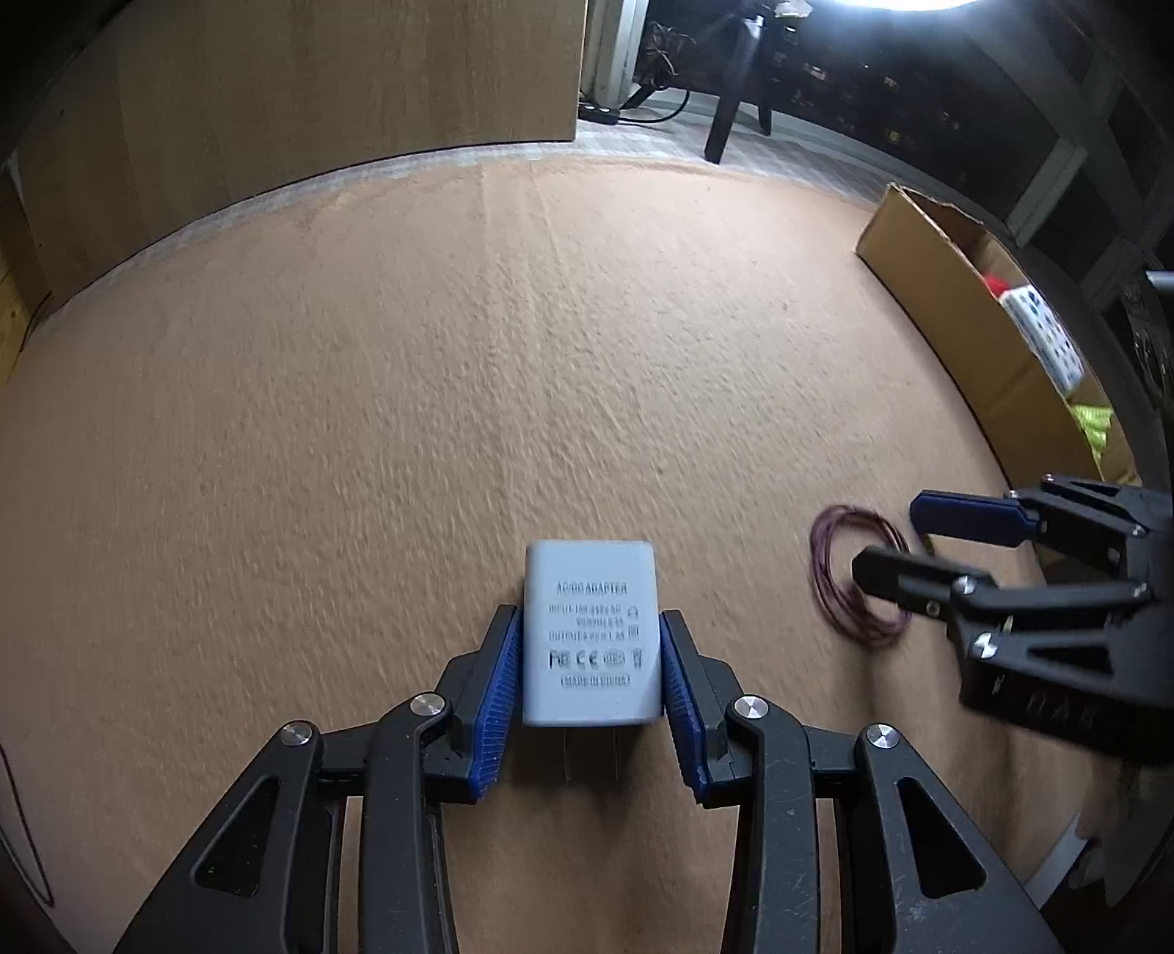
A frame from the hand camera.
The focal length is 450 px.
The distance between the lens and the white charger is 104 mm.
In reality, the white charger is 32 mm wide.
